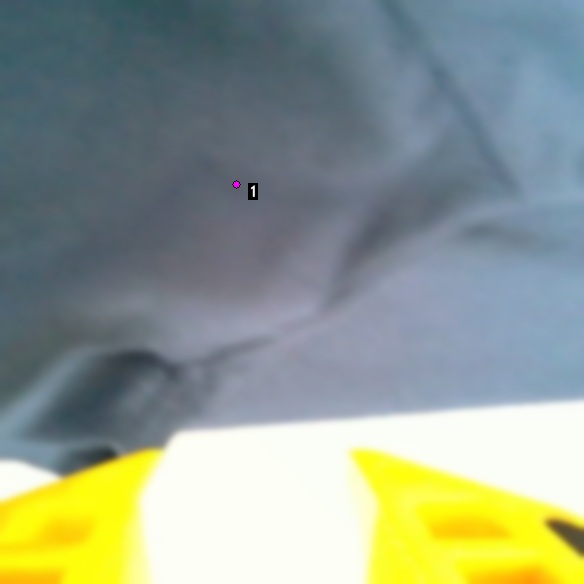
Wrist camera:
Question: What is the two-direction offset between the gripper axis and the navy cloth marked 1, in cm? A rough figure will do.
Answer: 0 centimetres to the left; 5 centimetres up

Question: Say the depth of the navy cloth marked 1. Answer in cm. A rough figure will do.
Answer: 12 centimetres

